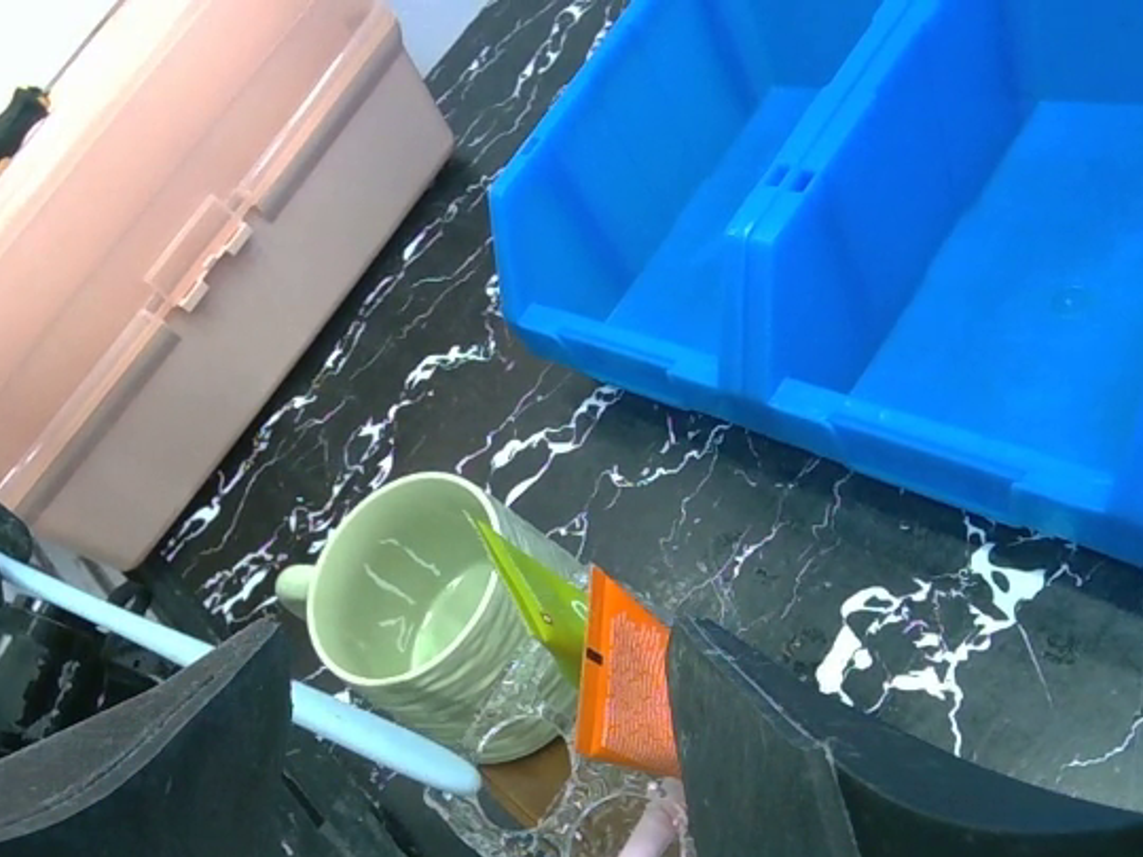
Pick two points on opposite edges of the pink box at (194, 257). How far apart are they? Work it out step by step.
Actual size: about 20.6 cm
Endpoints: (32, 136), (308, 343)
Size in pixels = sqrt((308 - 32)^2 + (343 - 136)^2) = 345 px
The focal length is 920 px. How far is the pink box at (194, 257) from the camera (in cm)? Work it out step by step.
Distance = focal length * actual size / size in pixels = 920 * 20.6 / 345 = 54.9 cm
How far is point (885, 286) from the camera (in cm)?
40.8
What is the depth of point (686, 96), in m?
0.502
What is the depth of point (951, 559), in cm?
36.5
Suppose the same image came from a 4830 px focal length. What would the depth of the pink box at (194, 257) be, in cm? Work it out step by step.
Distance = focal length * actual size / size in pixels = 4830 * 20.6 / 345 = 288.4 cm
